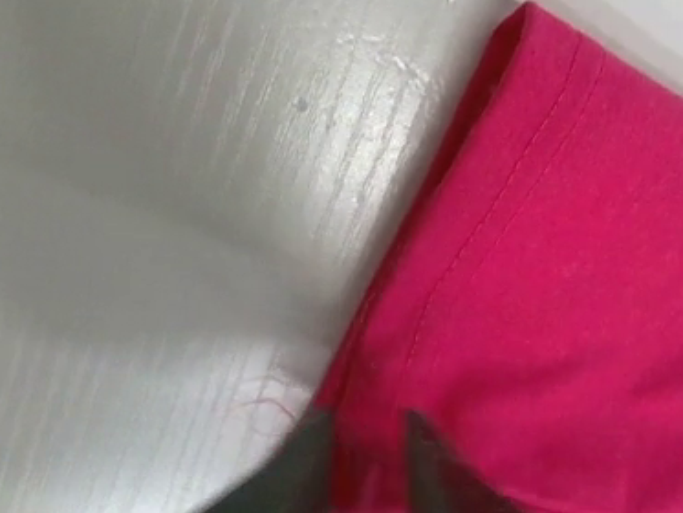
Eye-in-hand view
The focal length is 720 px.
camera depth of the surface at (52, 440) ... 167 mm
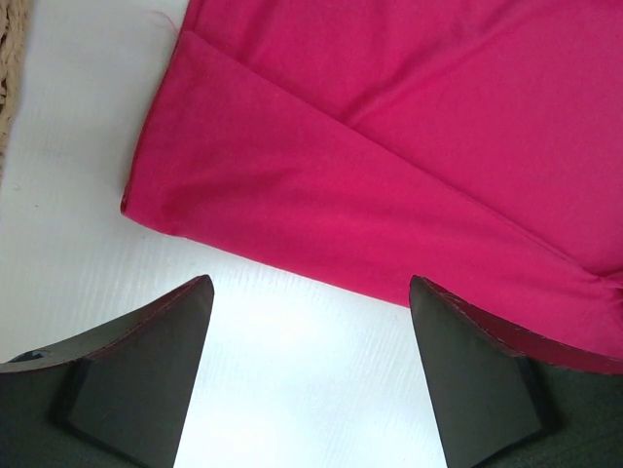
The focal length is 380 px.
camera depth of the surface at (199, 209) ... 242 mm
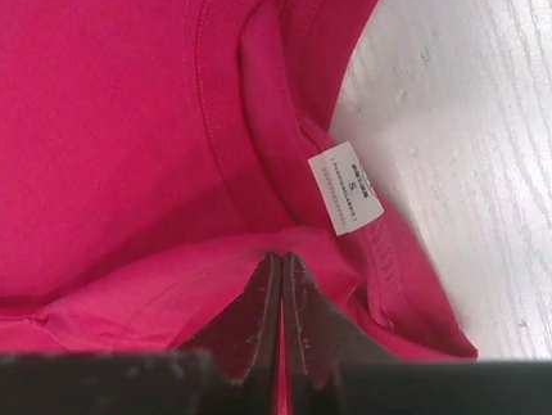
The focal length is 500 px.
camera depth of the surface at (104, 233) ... 260 mm
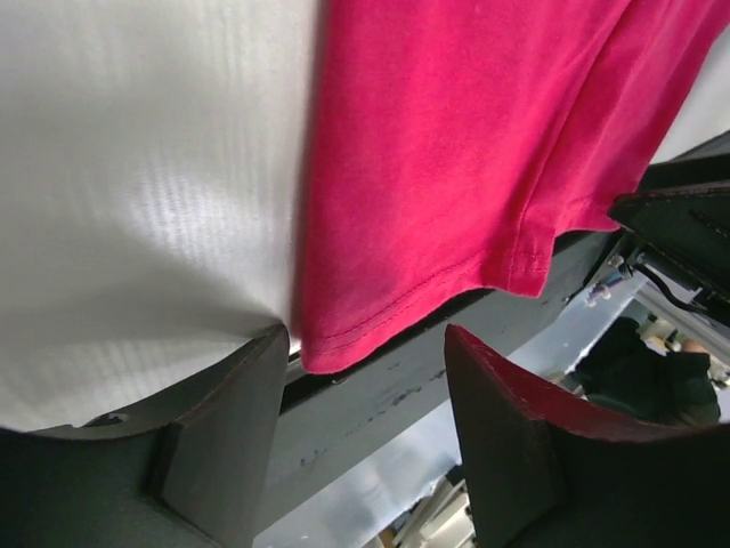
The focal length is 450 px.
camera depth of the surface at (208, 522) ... 78 mm
